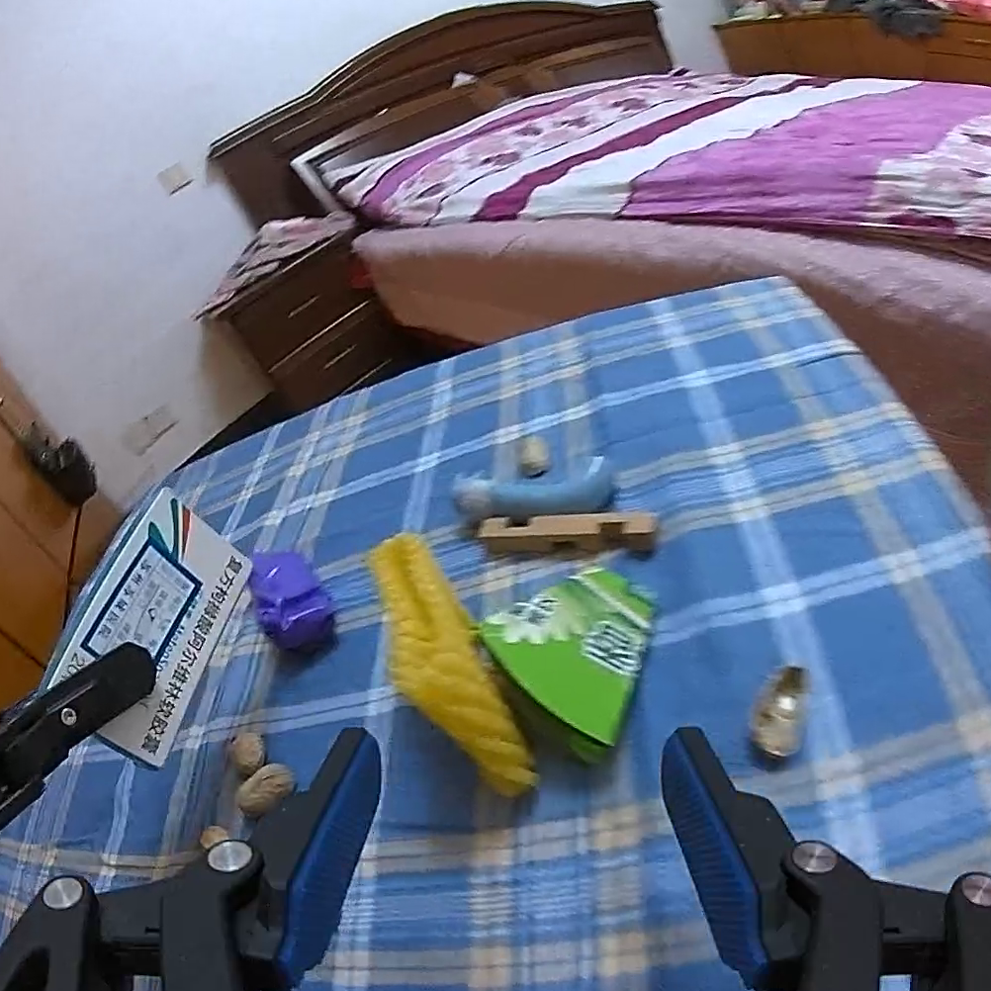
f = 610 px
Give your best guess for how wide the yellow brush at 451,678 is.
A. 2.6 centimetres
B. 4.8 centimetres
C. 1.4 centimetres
A
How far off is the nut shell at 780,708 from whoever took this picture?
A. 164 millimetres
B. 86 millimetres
A
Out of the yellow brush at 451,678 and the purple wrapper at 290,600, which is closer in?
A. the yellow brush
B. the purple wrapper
A
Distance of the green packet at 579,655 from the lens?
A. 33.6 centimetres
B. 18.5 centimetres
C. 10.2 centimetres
B
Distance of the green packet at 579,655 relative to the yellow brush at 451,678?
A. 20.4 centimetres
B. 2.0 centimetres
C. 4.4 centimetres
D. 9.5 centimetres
C
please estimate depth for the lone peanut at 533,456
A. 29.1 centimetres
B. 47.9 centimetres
A
